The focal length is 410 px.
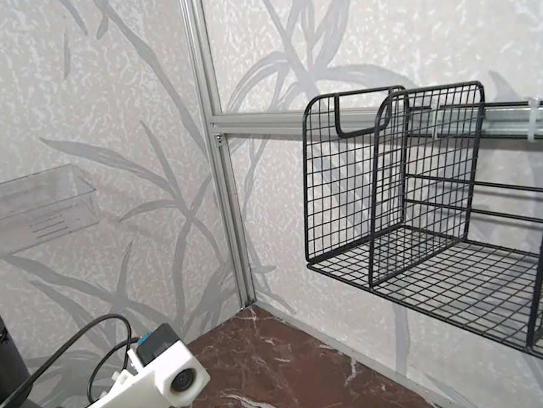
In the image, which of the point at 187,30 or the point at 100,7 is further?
the point at 187,30

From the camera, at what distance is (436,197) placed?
1.733 feet

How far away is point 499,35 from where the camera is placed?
0.470m

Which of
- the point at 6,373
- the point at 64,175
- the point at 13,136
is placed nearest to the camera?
the point at 6,373

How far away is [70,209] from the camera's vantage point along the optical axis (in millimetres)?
699

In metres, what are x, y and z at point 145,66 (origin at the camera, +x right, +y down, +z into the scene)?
(-0.242, -0.239, 0.762)

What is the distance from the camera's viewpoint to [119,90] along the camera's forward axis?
28.96 inches

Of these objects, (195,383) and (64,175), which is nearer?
(195,383)

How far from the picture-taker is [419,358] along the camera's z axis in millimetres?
675

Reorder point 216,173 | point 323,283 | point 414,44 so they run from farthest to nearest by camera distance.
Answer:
point 216,173 → point 323,283 → point 414,44

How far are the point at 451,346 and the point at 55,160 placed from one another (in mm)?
688

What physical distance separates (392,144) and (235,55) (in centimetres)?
34.9

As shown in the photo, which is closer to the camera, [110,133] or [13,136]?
[13,136]

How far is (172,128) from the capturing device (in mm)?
816

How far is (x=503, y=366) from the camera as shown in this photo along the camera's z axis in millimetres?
579

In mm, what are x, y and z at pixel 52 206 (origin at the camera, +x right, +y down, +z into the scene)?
(-391, 4, 679)

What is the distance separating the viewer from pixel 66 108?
0.679 m

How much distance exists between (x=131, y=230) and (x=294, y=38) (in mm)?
439

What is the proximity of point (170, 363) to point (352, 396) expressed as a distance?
470 mm

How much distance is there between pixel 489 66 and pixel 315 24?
0.243 meters

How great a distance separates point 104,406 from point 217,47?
2.220 ft

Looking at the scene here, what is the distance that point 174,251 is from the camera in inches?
33.68

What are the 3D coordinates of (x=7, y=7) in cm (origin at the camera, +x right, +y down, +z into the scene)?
(-41.3, -28.5, 60.4)
